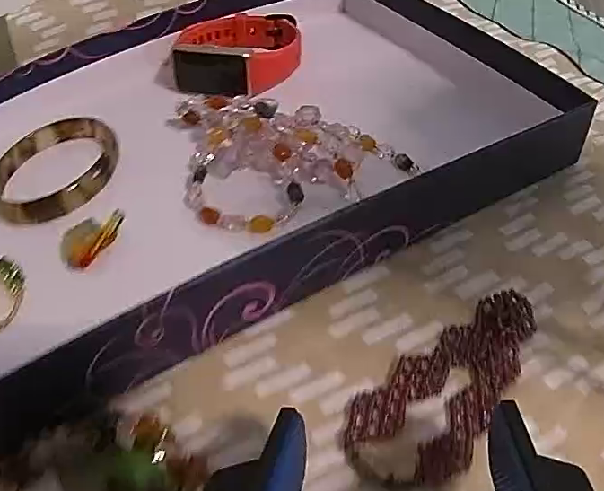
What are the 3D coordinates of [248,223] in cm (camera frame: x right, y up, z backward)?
(-1.9, 0.8, -19.3)

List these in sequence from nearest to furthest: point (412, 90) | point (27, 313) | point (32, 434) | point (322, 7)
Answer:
point (32, 434) → point (27, 313) → point (412, 90) → point (322, 7)

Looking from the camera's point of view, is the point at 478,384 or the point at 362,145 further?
the point at 362,145

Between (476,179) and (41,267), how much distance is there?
15.8 cm

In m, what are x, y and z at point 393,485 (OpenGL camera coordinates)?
(0.022, -0.060, -0.127)

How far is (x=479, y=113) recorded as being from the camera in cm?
23.8

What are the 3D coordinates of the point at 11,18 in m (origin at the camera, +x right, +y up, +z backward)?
(-0.184, 0.140, -0.286)

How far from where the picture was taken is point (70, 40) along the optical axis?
1.012ft

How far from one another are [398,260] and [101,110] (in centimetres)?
16.6

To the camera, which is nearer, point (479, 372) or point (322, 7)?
point (479, 372)

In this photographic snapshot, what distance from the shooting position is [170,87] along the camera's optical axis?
0.263 meters

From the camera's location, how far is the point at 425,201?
0.171 m

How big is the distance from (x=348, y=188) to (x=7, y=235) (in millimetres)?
138

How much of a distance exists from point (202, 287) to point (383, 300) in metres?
0.059

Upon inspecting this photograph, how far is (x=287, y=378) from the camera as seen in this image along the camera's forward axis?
0.501 feet

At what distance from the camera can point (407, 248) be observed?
0.184 metres

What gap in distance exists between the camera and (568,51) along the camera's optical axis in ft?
0.910

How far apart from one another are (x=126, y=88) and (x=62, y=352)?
0.574 feet

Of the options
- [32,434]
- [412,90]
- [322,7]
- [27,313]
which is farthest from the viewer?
[322,7]

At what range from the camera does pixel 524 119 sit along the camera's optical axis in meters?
0.228

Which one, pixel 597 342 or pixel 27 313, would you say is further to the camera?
pixel 27 313

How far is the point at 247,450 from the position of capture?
0.138 meters

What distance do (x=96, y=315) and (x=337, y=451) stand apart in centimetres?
9.0
